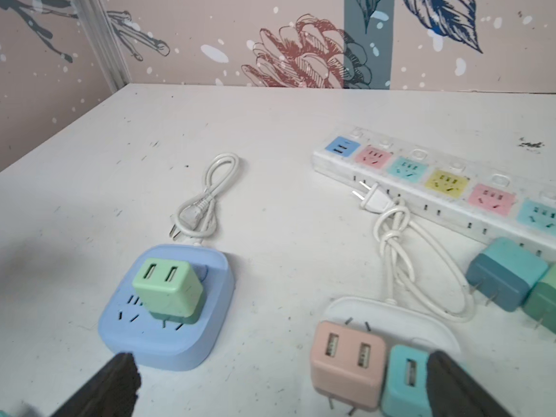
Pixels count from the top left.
If you measured straight from point x=64, y=344 to point x=327, y=86 with a ruler, what would you get? Measure in inches. Number only. Answer: 22
Give the depth of point x=547, y=227 relative to the camera. Measure in inches. Number only. Answer: 11
How far is point x=524, y=166 from me, looking through this camera? Measure in inches. Number only. Answer: 15
